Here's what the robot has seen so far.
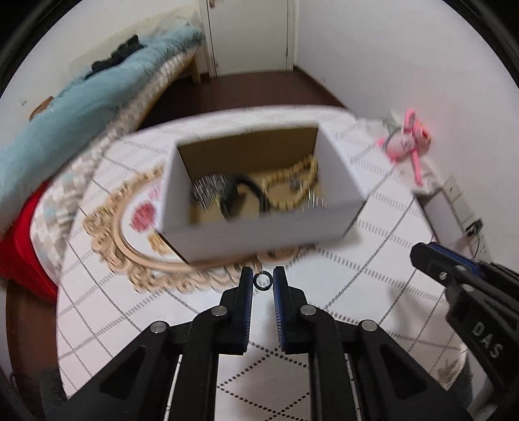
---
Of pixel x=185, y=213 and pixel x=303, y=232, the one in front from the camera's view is pixel x=303, y=232.
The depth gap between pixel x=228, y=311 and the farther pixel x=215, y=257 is 122 mm.
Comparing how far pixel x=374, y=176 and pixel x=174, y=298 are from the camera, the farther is pixel x=374, y=176.
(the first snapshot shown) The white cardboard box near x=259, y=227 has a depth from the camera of 159 mm.
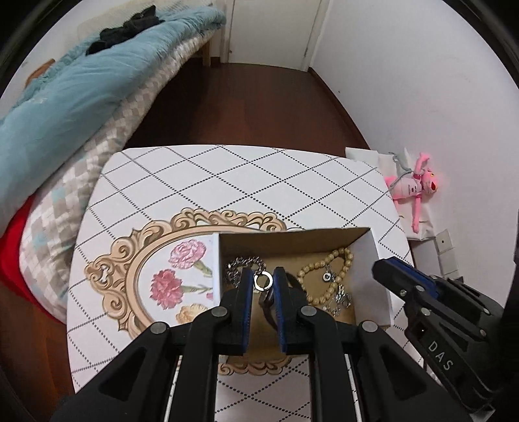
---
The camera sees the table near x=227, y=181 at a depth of 296 mm.
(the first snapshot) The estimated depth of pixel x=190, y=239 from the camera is 157 mm.
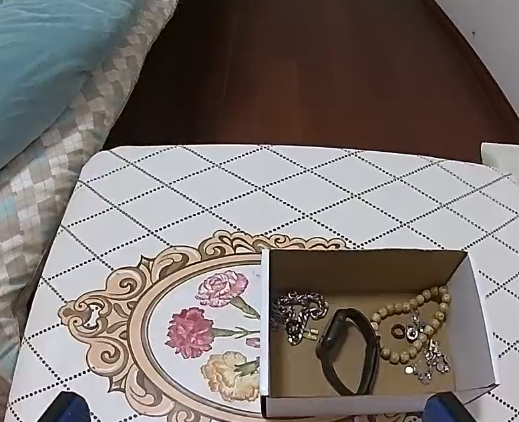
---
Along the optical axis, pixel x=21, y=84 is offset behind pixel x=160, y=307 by 68 mm.
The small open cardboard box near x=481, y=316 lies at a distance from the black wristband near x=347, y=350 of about 120 mm.
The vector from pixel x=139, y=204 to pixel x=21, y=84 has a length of 225 mm.
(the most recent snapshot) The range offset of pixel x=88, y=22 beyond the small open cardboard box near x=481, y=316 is 254 mm.
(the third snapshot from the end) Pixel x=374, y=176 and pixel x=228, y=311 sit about 285 mm from each other.
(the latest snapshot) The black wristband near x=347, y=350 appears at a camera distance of 337 mm.
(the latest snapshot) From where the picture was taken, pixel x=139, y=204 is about 448 mm away.
